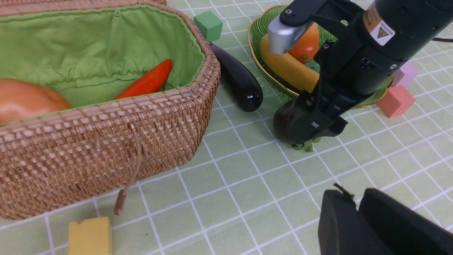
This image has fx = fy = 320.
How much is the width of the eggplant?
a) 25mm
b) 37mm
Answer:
b) 37mm
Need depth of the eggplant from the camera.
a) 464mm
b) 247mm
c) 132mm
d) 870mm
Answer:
a) 464mm
